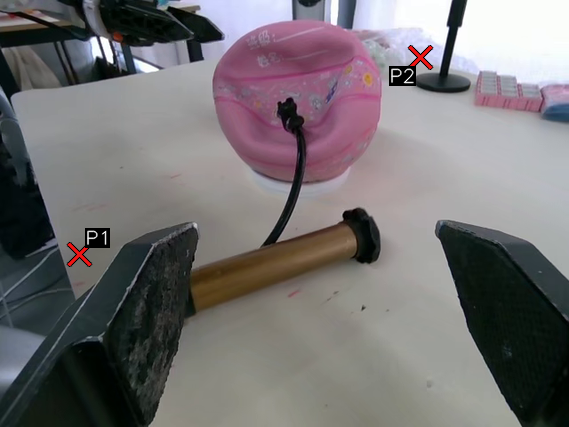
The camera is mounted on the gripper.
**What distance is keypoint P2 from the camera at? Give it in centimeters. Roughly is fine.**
Approx. 71 cm

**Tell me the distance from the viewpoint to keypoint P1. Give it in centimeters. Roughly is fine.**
Approx. 30 cm

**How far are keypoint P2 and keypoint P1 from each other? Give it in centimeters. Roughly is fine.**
Approx. 71 cm

